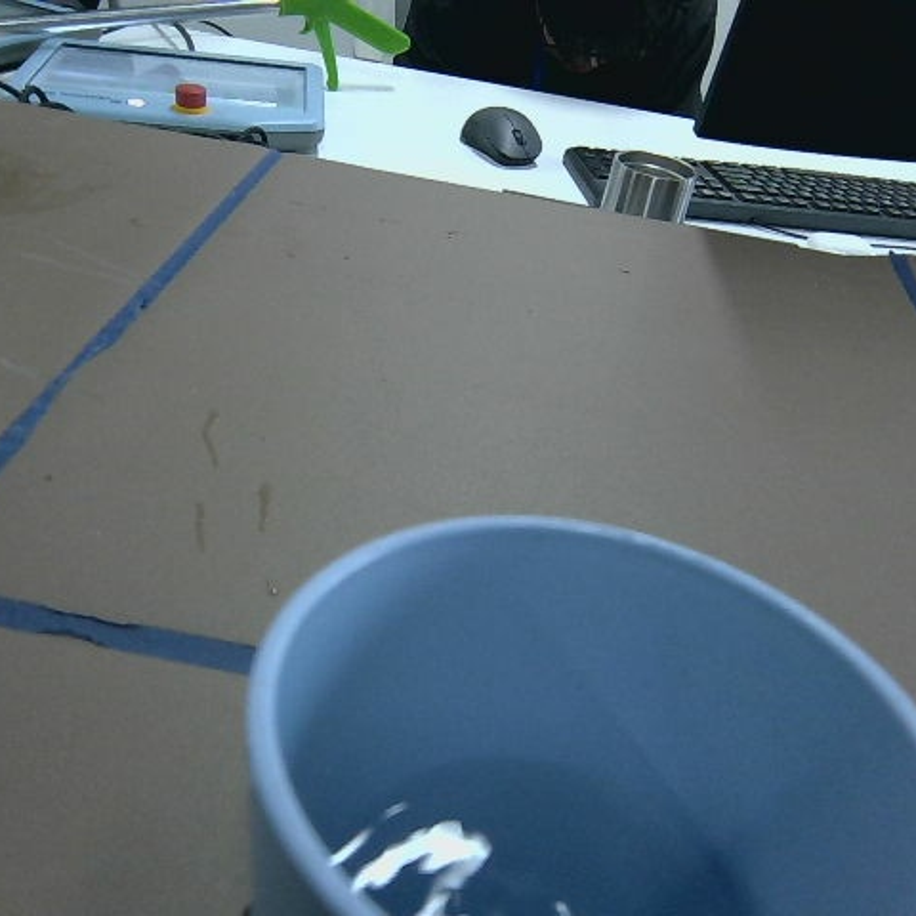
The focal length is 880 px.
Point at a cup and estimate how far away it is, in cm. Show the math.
Pixel: (647, 186)
Endpoints: (609, 177), (689, 194)
Apparent size = √((689 − 609)² + (194 − 177)²) = 82 px
True size ≈ 6.1 cm
Distance = focal length × true size ÷ apparent size = 880 × 6.1 ÷ 82 = 65.5 cm
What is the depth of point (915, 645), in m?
0.320
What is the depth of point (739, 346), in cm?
50.7
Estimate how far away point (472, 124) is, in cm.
90.4
